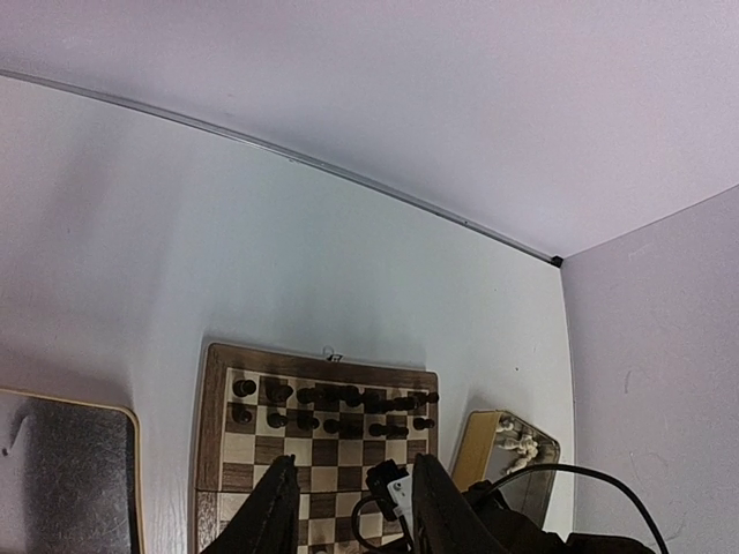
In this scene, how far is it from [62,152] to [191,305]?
23.5 centimetres

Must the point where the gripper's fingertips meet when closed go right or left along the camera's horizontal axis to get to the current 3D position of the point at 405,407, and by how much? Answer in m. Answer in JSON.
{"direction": "right", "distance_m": 0.054}

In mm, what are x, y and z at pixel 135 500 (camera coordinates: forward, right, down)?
(273, -201, 207)

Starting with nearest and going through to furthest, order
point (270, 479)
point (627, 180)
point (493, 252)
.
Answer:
point (270, 479), point (627, 180), point (493, 252)

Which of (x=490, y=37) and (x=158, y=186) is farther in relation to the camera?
(x=158, y=186)

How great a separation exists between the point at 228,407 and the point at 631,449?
0.72 m

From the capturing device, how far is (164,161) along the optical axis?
41.1 cm

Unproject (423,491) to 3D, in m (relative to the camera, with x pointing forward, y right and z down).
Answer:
(0.079, 0.015, 0.050)

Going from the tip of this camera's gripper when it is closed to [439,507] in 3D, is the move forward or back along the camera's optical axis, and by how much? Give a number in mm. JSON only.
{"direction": "back", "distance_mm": 26}

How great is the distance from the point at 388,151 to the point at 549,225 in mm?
374

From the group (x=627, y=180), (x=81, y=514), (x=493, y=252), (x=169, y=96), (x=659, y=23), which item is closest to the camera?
(x=81, y=514)

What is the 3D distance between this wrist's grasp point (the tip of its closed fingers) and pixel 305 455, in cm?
31.2

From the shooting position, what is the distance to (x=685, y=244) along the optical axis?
0.58 metres

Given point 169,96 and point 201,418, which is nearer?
point 201,418

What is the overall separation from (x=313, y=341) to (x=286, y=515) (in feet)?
1.22

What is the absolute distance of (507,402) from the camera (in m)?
0.58

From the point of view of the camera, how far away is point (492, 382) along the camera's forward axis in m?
0.58

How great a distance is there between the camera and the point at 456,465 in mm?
487

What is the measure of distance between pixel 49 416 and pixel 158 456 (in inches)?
4.41

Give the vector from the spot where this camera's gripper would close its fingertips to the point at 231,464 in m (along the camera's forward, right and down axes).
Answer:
(0.234, -0.120, 0.131)

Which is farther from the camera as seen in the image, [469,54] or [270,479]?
[469,54]

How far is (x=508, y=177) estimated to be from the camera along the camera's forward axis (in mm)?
568

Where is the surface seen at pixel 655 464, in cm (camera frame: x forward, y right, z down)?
(52.9, 55.5, 36.4)

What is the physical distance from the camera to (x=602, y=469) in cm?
61.6

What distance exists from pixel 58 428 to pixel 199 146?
35.3 cm

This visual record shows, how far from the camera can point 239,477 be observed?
32.7 centimetres

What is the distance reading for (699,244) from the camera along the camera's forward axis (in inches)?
21.93
